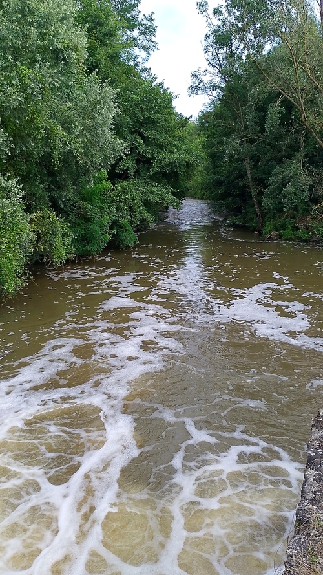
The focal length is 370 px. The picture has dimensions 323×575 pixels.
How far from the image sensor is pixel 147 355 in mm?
6613

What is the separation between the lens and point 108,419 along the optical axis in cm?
485

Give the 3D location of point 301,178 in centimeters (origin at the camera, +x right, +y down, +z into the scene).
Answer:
(610, -476, 1628)

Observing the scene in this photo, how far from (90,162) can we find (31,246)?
12.6 ft

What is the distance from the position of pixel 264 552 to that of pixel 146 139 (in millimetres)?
16890

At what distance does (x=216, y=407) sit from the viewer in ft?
16.5

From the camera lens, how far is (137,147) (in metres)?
17.2

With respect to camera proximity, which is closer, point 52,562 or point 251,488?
point 52,562

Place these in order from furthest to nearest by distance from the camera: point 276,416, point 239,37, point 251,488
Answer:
point 239,37 → point 276,416 → point 251,488

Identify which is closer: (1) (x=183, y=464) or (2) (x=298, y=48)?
(1) (x=183, y=464)

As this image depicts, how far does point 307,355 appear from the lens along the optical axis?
21.0ft

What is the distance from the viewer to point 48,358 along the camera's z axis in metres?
6.56

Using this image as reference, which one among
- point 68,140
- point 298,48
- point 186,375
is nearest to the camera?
point 186,375

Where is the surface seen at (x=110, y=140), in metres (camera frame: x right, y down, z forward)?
(-1.63, -4.67, 11.84)

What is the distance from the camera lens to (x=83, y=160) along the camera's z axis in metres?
11.0

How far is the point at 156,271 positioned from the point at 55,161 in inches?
190

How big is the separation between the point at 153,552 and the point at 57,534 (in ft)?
2.79

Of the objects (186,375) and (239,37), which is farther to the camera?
(239,37)

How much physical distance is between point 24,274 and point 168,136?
9.99 meters

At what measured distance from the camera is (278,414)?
4.81 m

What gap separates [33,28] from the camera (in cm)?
841

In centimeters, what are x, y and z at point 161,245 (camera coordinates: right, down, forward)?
(-2, -201, 1791)

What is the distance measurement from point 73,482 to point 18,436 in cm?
110
